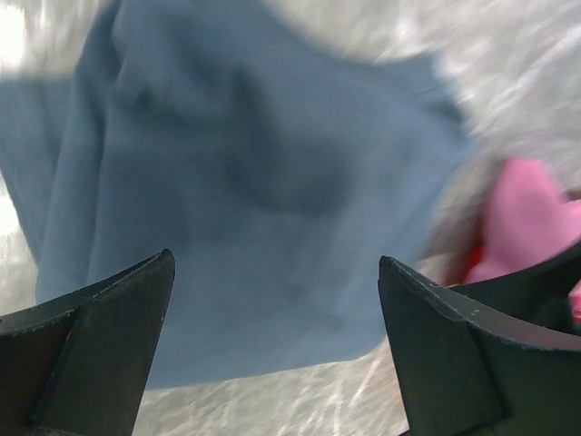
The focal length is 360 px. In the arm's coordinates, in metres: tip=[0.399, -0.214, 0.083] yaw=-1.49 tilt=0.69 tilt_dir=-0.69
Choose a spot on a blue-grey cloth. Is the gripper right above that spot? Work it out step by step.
Blue-grey cloth: at (279, 272)
Spot straight below the gripper: (215, 205)
Offset right in the image ≈ 0.037 m
Offset up in the image ≈ -0.050 m
Image right, in the arm's axes = (cos(yaw), sin(yaw)) = (cos(-1.49), sin(-1.49)) = (0.081, -0.997)
Image up, in the arm's axes = (-sin(yaw), cos(yaw)) = (0.997, 0.081)
Move = offset right * image right + offset up * image up = 0.037 * (0.081, -0.997) + (-0.050) * (0.997, 0.081) = (-0.047, -0.041) m
Goal = tip + move = (0.399, -0.214) + (-0.047, -0.041) = (0.352, -0.255) m
Distance to move = sqrt((-0.047)^2 + (-0.041)^2) = 0.062 m
Lined up (within 0.02 m)? 0.062 >= 0.02, so no
